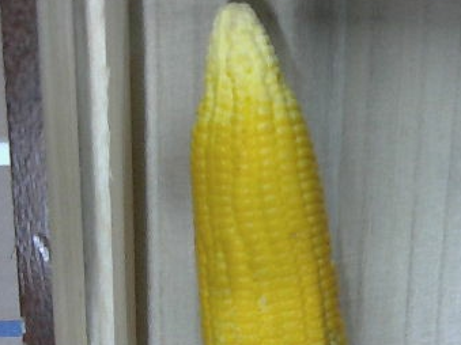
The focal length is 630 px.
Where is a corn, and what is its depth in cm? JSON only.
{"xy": [274, 328], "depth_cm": 20.3}
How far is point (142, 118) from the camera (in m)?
0.229
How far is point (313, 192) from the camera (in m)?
0.207
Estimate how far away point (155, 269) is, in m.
0.241
